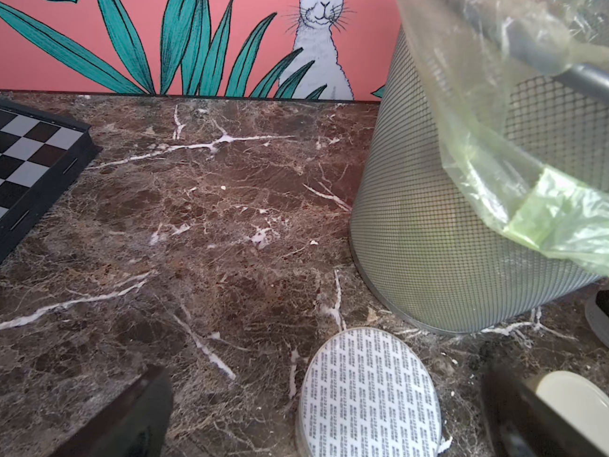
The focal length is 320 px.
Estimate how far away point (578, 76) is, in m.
0.115
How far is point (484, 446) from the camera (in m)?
0.288
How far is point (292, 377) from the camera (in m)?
0.295
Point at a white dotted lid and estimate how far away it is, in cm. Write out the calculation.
Position in the image: (369, 409)
Endpoints: (299, 410), (440, 410)
Size in pixels = 440 - 299 = 141 px
Actual size ~ 8.3 cm
Depth = focal length * actual size / size in pixels = 320 * 8.3 / 141 = 18.8 cm
